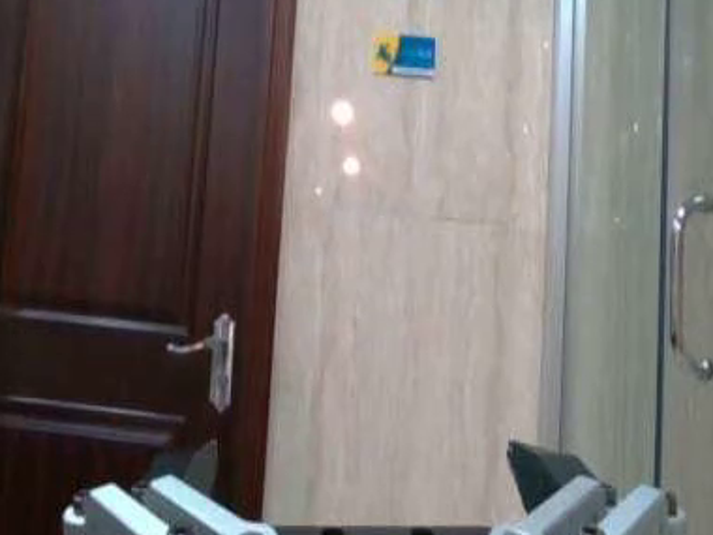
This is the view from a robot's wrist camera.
Prompt: Pixel column 582, row 192 is less than 71 cm from camera, true? (Y/N)
Response: N

Prompt: What is the distance between the camera and pixel column 507, row 158? (Unit: centimetres)
Response: 118.9

Prompt: how far away is pixel column 128, row 299 from the camera in this shot
(Unit: centimetres)
Response: 125.7

